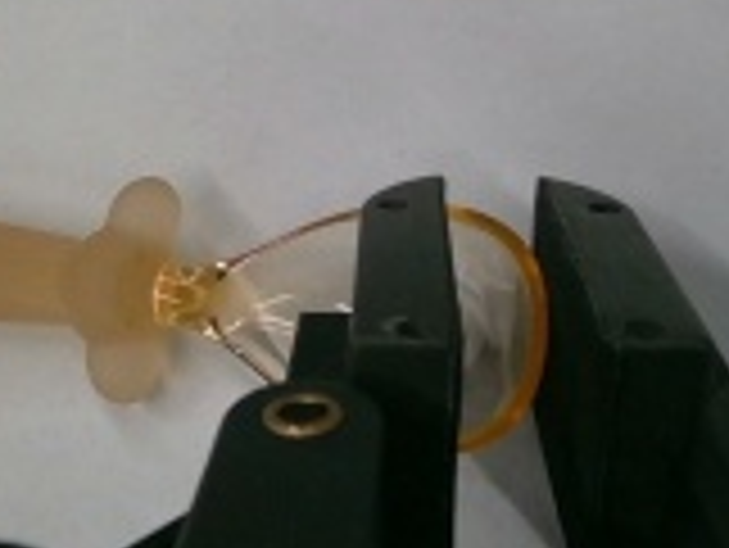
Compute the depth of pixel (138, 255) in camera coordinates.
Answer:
12.3 centimeters
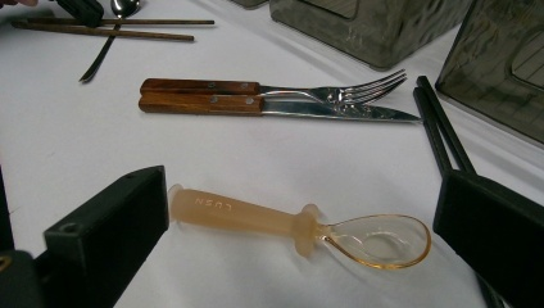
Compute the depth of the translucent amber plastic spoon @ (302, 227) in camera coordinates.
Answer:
13.4 centimeters
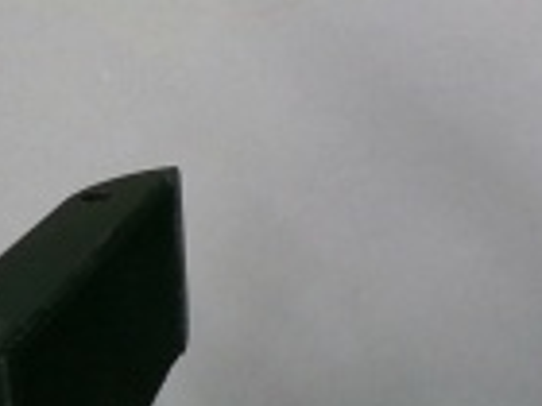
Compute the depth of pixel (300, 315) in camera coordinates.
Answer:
12.6 centimeters
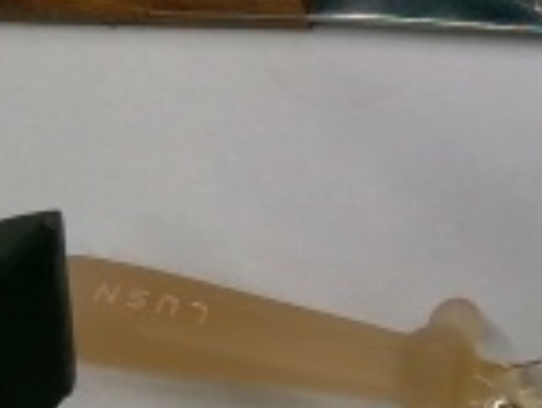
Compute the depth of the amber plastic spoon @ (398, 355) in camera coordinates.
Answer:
12.3 centimeters
